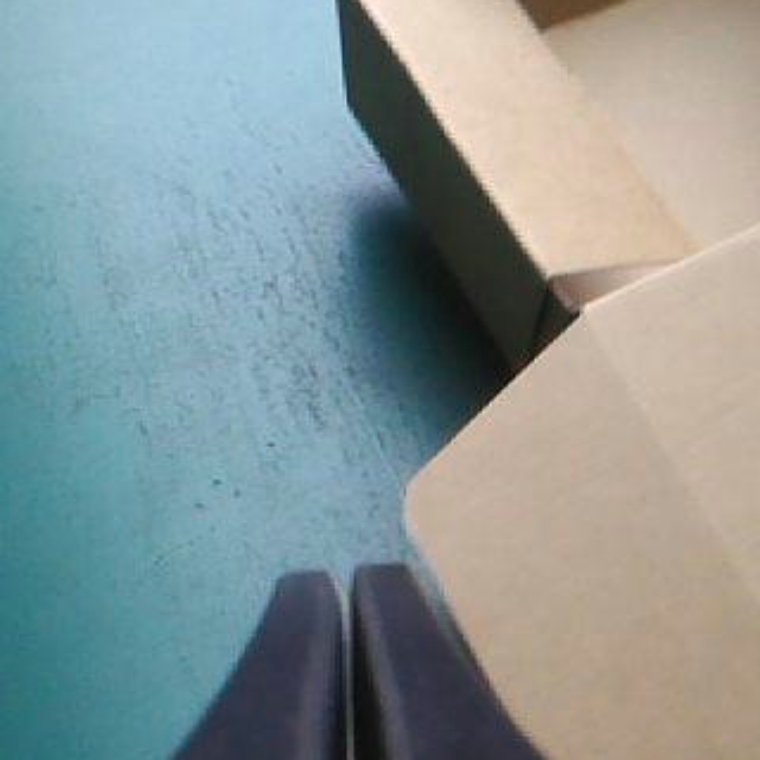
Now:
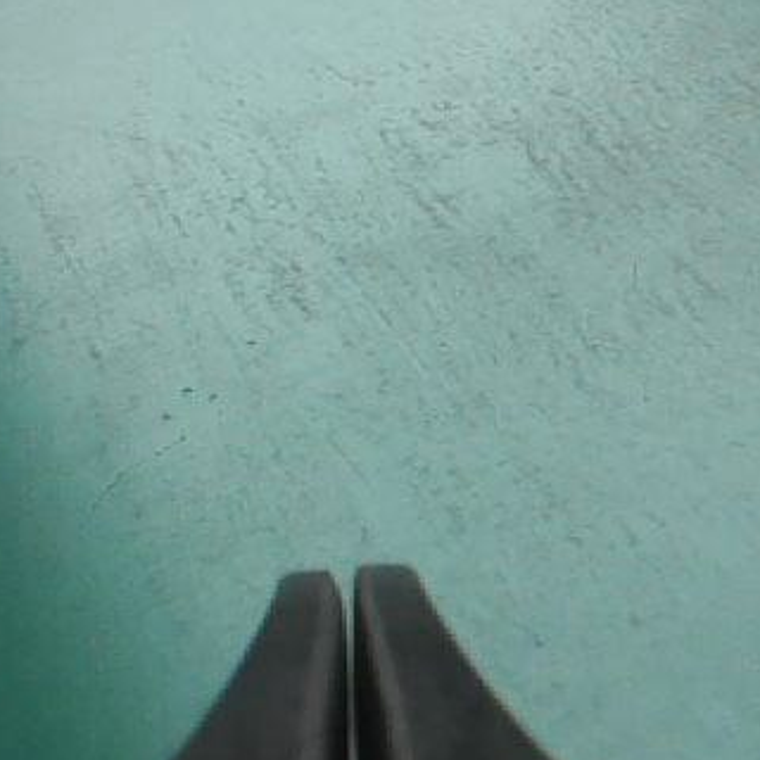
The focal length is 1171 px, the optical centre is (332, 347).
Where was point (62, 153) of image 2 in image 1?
[118, 193]
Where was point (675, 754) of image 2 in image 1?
out of view
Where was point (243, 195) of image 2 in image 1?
[273, 281]
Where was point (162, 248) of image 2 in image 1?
[203, 325]
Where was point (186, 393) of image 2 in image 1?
[216, 484]
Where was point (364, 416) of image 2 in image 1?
[354, 536]
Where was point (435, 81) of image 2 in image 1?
hidden
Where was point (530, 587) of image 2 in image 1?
hidden
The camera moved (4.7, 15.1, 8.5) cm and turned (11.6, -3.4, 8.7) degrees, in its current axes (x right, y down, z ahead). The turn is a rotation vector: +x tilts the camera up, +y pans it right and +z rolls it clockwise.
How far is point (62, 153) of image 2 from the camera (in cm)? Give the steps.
Match in image 1: (118, 193)
Lens distortion: small
Without the rotation = (118, 193) rotated by (-11.6, 3.4, -8.7) degrees = (187, 459)
Parallax in y = 459 - 153 = 306 px
Pixels from centre = 459 - 347 = 112 px
Depth = (focal length · move down - pixels from centre · move ahead) / parallax = (1171 · 15.1 - 112 · 8.5) / 306 = (17682.1 - 952) / 306 = 16730.1 / 306 = 54.7 cm
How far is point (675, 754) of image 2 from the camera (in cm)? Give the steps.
Match in image 1: out of view, so can't triangulate
Depth ≈ 28.1 cm
